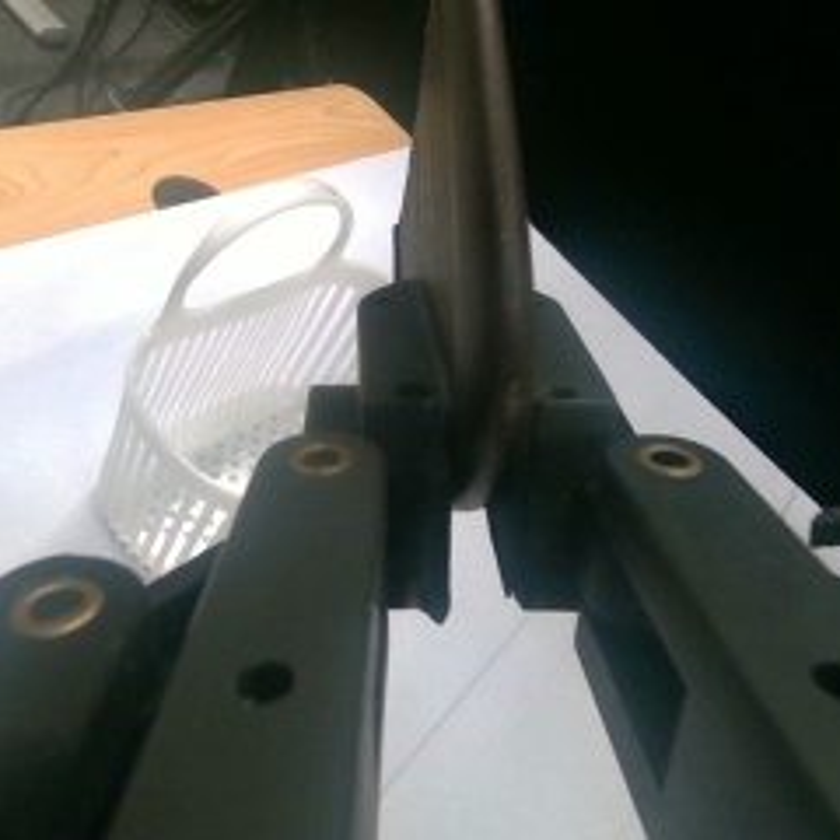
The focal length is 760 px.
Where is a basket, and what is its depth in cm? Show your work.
Pixel: (229, 358)
Edges: (105, 519), (351, 219)
Size in the image = sqrt((351 - 105)^2 + (519 - 219)^2) = 388 px
Real size: about 15.1 cm
Distance from the camera = focal length * real size / size in the image = 760 * 15.1 / 388 = 29.6 cm
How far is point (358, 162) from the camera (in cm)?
55.4
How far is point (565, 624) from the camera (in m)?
0.39
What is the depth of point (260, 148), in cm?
54.6
